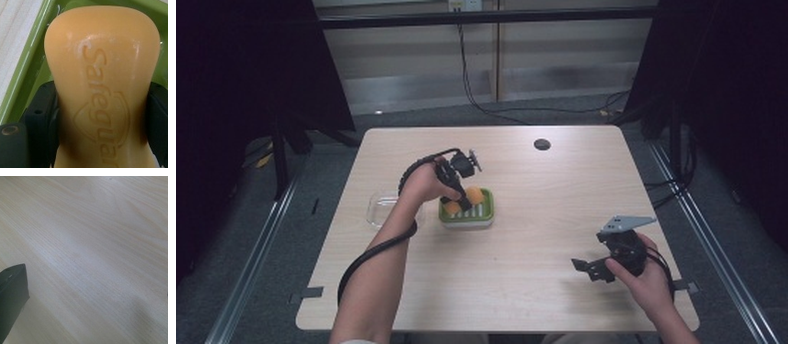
Q1. For this image, determine the depth of the soap bar near (101, 93).
A1. The range from the camera to the soap bar near (101, 93) is 74 millimeters.

Q2. What depth would a depth sensor at the camera report for point (131, 152)?
A2. The camera sees point (131, 152) at a depth of 79 millimeters.

Q3. Looking at this photo, what's the depth of point (154, 94)?
A3. In camera coordinates, point (154, 94) has a depth of 85 millimeters.

Q4. What's the camera depth reading for point (124, 101)?
A4. In camera coordinates, point (124, 101) has a depth of 76 millimeters.

Q5. Looking at this photo, what's the depth of point (107, 60)?
A5. The camera's distance to point (107, 60) comes out to 72 millimeters.

Q6. Is point (23, 45) out past 300 millimeters from the camera? (Y/N)
A6. N

Q7. Relative to the camera, is point (164, 99) nearer than point (26, 25)? (Y/N)
A7. Y

